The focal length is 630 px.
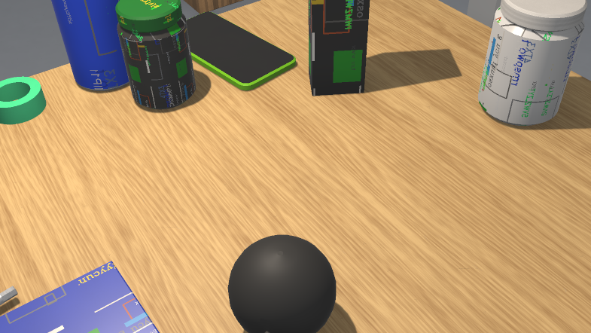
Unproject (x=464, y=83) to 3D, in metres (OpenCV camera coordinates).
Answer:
(0.162, -0.080, 0.612)

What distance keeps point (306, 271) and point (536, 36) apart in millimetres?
278

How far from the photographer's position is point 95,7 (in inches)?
21.85

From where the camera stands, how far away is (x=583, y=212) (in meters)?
0.480

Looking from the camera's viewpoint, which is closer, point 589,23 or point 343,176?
point 343,176

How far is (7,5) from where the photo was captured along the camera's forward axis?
101.35 inches

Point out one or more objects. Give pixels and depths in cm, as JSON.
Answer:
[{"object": "phone", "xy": [235, 52], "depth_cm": 64.8}, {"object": "ball", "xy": [282, 288], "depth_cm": 35.7}, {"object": "jar", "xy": [156, 48], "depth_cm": 54.1}]

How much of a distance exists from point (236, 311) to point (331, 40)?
11.09 inches

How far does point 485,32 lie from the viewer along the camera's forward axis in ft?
2.237

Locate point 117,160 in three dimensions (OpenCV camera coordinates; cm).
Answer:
(-15.2, -0.5, 53.6)

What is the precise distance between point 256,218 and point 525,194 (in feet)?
0.687

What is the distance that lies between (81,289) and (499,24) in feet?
1.246

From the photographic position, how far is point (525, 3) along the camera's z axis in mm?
502

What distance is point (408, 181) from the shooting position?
50.9 cm

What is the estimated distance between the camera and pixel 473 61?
64.0cm

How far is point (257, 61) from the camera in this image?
2.080ft
